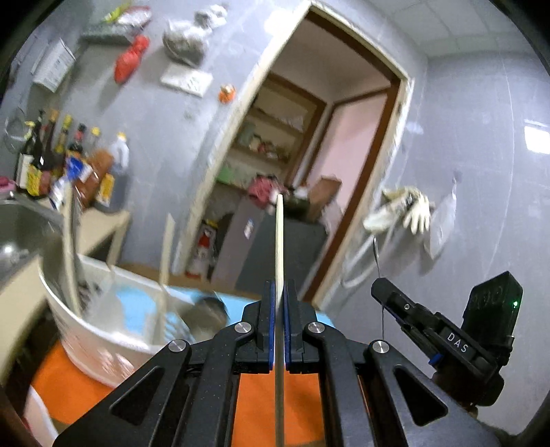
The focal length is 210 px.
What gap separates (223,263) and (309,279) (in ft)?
2.086

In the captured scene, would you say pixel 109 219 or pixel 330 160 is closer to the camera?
pixel 109 219

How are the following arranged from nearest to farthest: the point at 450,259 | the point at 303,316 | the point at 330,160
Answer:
the point at 303,316 < the point at 450,259 < the point at 330,160

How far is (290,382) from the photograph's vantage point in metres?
0.273

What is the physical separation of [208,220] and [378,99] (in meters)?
1.807

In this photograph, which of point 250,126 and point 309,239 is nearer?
point 309,239

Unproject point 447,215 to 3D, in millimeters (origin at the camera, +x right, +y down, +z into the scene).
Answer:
(668, -67, 624)

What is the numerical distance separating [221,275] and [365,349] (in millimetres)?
1544

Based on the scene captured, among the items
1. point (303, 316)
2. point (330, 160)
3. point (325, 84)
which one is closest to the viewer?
point (303, 316)

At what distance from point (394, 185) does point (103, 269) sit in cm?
114.7

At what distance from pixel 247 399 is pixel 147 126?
0.779 m

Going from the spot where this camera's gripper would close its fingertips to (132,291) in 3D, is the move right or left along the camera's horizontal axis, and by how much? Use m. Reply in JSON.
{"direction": "left", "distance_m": 0.150}

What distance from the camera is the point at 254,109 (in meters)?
1.809

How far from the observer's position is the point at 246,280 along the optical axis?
127.7 centimetres

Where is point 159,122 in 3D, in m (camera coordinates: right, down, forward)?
(-0.393, -0.369, 0.563)

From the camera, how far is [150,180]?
2.022ft

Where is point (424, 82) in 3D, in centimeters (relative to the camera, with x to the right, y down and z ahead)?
(92.8, -94.0, 81.9)

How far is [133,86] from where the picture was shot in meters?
0.476

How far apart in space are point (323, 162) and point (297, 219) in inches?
29.18

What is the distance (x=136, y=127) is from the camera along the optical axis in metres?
0.537

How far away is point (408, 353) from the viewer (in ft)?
2.048

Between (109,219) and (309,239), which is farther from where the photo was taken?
(309,239)

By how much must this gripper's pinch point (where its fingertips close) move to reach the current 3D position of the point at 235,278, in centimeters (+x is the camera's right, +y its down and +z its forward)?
(-25.5, 25.4, 115.5)

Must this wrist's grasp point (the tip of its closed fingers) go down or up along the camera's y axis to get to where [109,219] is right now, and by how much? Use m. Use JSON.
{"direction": "up", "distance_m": 0.074}

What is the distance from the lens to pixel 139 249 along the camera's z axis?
26.33 inches

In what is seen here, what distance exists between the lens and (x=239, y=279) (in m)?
1.258

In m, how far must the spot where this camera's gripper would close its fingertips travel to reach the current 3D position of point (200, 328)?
0.082
